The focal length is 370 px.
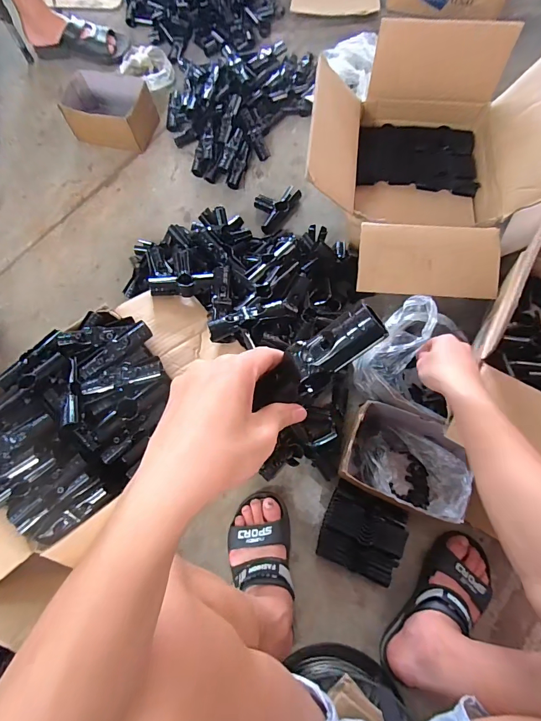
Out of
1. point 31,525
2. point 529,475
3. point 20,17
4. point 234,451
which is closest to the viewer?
point 234,451

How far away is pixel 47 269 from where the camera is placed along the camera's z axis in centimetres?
85.1

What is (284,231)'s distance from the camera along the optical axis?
0.859m

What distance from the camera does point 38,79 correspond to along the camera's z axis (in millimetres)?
1072

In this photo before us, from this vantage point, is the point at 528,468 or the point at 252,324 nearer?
the point at 528,468

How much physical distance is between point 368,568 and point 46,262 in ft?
3.066

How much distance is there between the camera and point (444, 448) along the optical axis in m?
0.646

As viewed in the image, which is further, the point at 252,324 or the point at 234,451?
the point at 252,324

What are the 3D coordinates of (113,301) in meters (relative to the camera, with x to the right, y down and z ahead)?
(-0.365, -0.138, 0.847)

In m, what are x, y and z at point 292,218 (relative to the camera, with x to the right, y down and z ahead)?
(0.056, -0.354, 0.911)

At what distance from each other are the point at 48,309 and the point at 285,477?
2.088ft

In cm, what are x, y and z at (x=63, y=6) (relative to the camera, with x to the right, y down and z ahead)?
(-66.5, -113.5, 117.3)

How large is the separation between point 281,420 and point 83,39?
1.350 m

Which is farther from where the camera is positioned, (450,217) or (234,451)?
(450,217)

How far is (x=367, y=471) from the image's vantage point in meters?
0.666

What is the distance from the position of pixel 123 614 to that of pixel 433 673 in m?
0.525

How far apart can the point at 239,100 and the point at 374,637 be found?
1222 millimetres

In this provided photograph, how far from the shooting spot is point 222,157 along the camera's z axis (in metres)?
0.917

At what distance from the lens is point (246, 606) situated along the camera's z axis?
0.420 meters

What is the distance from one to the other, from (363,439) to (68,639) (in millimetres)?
576

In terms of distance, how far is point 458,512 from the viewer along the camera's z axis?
59.0cm

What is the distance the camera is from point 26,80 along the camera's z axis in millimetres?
1075

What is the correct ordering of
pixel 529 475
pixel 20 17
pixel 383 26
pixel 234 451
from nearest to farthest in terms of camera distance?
pixel 234 451
pixel 529 475
pixel 383 26
pixel 20 17
